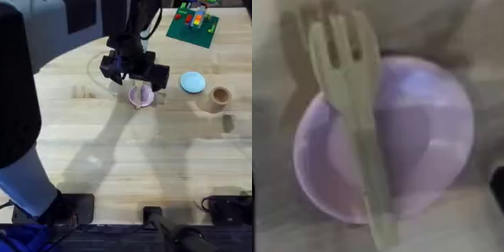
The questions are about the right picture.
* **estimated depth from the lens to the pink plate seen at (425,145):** 24.2 cm
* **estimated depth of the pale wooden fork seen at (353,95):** 20.8 cm
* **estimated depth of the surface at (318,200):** 23.1 cm
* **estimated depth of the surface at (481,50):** 23.8 cm
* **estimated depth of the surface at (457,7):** 22.5 cm
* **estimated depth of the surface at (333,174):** 23.3 cm
